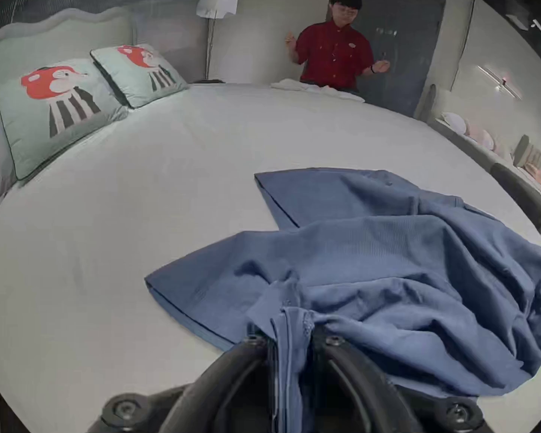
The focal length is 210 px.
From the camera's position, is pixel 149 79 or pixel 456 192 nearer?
pixel 456 192

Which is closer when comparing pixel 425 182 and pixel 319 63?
pixel 425 182

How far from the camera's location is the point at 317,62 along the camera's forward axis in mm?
1189

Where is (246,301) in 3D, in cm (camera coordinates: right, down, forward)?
(-1.7, 5.7, 13.7)

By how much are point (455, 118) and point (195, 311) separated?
313.8 centimetres

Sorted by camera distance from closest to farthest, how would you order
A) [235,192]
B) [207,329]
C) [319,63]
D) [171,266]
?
1. [207,329]
2. [171,266]
3. [235,192]
4. [319,63]

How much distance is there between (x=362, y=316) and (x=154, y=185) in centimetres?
27.9

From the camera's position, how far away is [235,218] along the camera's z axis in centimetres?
21.8

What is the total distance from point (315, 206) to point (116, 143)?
1.491ft

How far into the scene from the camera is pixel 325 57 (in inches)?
45.18

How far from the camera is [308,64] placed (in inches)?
48.90

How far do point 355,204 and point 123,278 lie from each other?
257 mm

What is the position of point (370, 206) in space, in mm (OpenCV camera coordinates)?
(123, -15, 244)

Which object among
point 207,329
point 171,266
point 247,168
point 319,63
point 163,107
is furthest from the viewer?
point 319,63

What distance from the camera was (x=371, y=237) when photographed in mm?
172

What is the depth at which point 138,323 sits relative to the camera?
12.7 cm

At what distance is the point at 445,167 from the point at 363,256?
529 mm

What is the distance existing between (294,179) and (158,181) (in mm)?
184

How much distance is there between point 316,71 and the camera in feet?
4.020

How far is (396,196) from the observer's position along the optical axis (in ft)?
0.778

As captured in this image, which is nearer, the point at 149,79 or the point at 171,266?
the point at 171,266

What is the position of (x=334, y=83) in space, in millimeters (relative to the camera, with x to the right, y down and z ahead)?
(405, -919, 1235)

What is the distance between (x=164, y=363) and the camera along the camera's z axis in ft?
0.356
